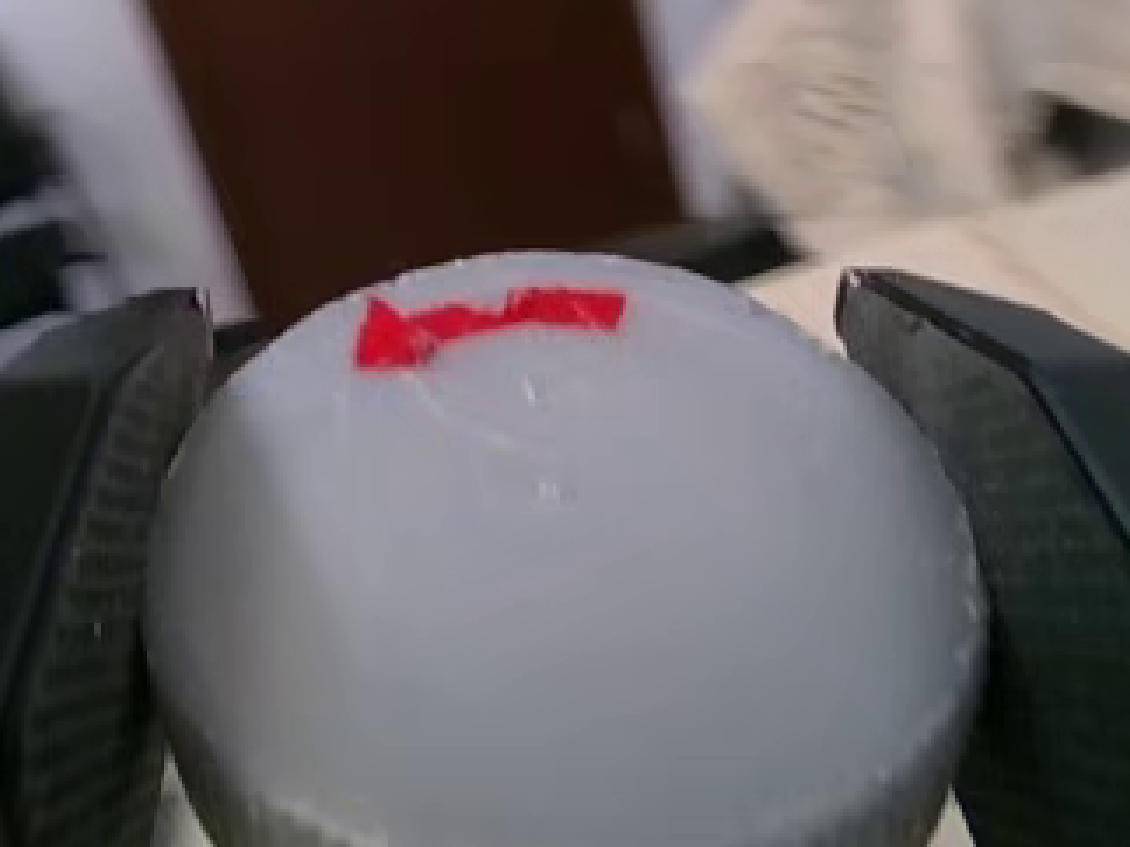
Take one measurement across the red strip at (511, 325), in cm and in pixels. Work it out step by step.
Real span ≈ 1.7 cm
Edge pixels: (356, 336), (622, 318)
Span in the image = √((622 - 356)² + (336 - 318)²) = 267 px
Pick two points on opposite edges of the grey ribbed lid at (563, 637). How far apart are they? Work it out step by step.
Real span ≈ 4.6 cm
Edge pixels: (152, 637), (981, 637)
Span in the image = 981 - 152 = 829 px
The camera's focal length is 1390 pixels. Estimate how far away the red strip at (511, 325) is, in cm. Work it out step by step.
Depth = focal length · real span / span in the image = 1390 · 1.7 / 267 = 8.9 cm
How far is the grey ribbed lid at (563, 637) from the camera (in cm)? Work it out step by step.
Depth = focal length · real span / span in the image = 1390 · 4.6 / 829 = 7.7 cm
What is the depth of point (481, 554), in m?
0.08
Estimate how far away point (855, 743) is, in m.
0.07
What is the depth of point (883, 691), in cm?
7.1
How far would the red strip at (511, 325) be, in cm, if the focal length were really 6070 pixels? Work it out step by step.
Depth = focal length · real span / span in the image = 6070 · 1.7 / 267 = 38.6 cm
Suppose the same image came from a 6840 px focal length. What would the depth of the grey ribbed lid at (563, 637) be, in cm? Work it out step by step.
Depth = focal length · real span / span in the image = 6840 · 4.6 / 829 = 38.0 cm
